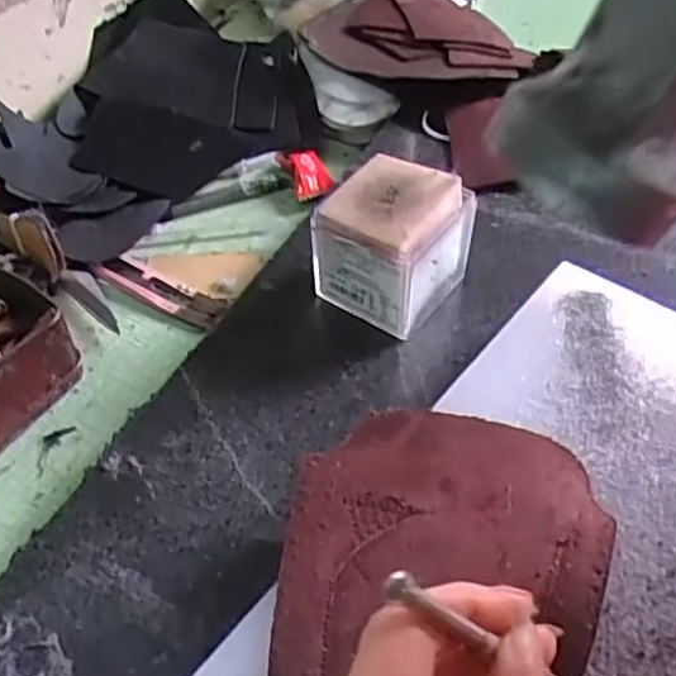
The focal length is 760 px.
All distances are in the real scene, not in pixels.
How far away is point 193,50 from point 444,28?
17.2cm

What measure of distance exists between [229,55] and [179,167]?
3.95 inches

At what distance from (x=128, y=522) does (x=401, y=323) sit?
0.149 metres

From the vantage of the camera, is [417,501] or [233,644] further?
[417,501]

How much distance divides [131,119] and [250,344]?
214 millimetres

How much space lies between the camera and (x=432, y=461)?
0.898 feet

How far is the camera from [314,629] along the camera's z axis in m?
0.236

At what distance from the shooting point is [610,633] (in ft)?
0.782

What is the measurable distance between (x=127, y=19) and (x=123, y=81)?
0.057 m

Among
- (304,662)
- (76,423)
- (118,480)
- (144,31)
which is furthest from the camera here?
(144,31)

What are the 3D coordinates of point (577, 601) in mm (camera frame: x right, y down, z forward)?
(75, 82, 235)

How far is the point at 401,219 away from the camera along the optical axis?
328 millimetres

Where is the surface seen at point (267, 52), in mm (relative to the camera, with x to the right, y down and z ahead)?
(-47, -192, 510)

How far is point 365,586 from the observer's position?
0.242 m

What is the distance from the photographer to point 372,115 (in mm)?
479

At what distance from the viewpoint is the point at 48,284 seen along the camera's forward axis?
40.4cm

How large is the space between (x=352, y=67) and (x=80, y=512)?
0.329m

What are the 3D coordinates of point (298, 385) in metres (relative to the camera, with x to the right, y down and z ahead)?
(-0.018, 0.022, 0.341)

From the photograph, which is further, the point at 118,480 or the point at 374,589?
the point at 118,480

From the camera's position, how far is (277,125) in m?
0.491

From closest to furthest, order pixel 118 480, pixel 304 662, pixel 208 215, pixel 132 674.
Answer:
1. pixel 304 662
2. pixel 132 674
3. pixel 118 480
4. pixel 208 215

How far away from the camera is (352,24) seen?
1.722 feet

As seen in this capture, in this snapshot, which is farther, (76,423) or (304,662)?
(76,423)
